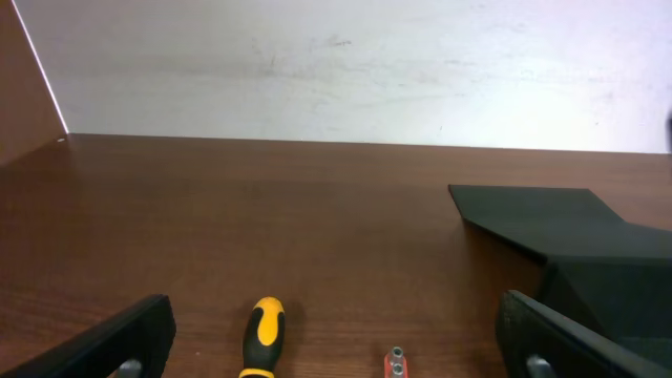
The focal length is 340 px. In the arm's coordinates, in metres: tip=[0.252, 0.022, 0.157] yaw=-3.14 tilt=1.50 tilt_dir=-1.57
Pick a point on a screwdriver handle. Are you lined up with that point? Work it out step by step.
Screwdriver handle: at (264, 335)
Where the gripper would land if it went straight down: below the image
Offset right in the image ≈ -0.049 m
Offset up in the image ≈ 0.093 m
Image right, in the arm's axes = (cos(yaw), sin(yaw)) = (cos(-3.14), sin(-3.14)) = (-1.000, -0.002)
Image up, in the arm's axes = (-sin(yaw), cos(yaw)) = (0.002, -1.000)
Move = offset right × image right + offset up × image up = -0.049 × (-1.000, -0.002) + 0.093 × (0.002, -1.000) = (0.049, -0.093) m
New position = tip + move = (0.252, 0.022) + (0.049, -0.093) = (0.301, -0.071) m
Distance to move = √(0.049² + (-0.093)²) = 0.105 m
Lined up (within 0.02 m)? 0.105 ≥ 0.02, so no
